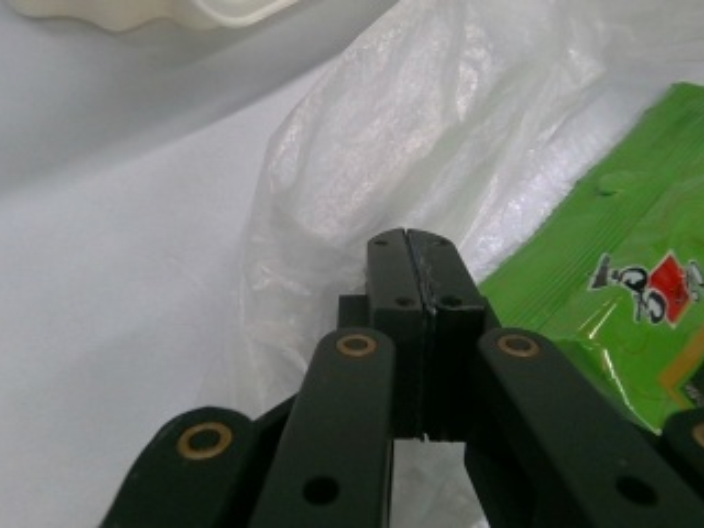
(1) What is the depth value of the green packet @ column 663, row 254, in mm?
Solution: About 101 mm.
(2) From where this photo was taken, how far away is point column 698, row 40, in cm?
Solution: Looks like 16.2 cm.
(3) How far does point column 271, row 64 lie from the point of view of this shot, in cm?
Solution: About 13.1 cm.
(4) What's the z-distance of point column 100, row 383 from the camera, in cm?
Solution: Maybe 9.9 cm.
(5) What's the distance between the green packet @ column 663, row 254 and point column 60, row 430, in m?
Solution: Close to 0.130 m.
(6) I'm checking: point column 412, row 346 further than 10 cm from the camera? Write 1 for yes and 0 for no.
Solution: 0
